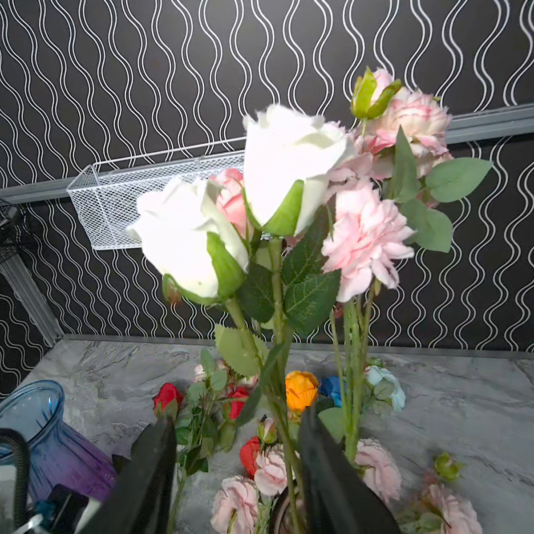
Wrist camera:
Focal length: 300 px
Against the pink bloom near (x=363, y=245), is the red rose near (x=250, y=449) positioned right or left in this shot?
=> Left.
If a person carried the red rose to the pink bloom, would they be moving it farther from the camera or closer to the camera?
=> Closer.
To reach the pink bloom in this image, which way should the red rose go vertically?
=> Up.
